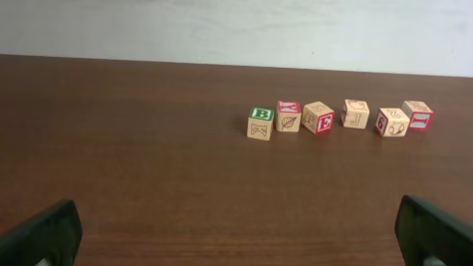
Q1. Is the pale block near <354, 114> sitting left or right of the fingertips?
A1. right

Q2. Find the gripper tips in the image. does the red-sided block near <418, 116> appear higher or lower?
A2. higher

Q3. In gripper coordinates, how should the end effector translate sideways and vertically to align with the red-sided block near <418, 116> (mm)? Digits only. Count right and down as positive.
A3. [249, 145]

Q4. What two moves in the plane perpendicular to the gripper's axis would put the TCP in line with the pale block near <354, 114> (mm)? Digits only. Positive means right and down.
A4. [157, 140]

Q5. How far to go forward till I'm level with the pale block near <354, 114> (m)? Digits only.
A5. 0.322

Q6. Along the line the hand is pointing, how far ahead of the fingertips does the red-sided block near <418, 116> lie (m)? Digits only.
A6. 0.324

